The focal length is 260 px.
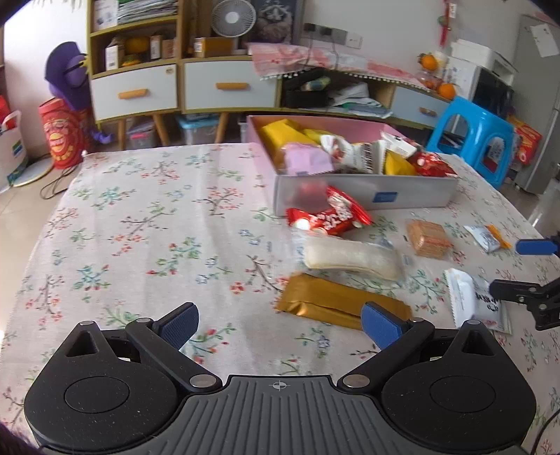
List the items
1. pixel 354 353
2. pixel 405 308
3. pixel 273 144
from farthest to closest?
pixel 273 144 → pixel 405 308 → pixel 354 353

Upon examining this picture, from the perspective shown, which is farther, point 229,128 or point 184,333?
point 229,128

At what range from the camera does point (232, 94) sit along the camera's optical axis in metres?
0.89

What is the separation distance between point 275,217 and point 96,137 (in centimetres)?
116.2

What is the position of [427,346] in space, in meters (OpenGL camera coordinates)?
(0.055, -0.039, -0.081)

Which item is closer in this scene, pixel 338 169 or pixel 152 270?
pixel 152 270

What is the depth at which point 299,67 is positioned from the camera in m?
0.86

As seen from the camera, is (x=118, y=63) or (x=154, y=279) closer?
(x=154, y=279)

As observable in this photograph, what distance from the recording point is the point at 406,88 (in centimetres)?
97.2

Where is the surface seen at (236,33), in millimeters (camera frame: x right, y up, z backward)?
(-180, 844, -801)

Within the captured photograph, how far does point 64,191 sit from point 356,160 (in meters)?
1.09

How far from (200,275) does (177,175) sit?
0.17 metres

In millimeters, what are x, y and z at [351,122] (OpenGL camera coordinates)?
(119, 202, -400)

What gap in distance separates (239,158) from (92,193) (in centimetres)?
20.8

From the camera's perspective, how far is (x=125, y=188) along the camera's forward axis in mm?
277

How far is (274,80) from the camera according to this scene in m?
0.89

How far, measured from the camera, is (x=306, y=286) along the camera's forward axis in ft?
0.63

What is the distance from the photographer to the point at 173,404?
48 mm

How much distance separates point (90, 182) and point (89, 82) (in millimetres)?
906

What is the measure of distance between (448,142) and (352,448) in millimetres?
1659

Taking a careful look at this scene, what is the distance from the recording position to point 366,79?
3.408 ft

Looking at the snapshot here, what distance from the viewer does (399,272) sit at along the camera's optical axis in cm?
20.8

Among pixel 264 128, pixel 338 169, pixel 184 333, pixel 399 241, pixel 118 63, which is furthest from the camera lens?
pixel 118 63
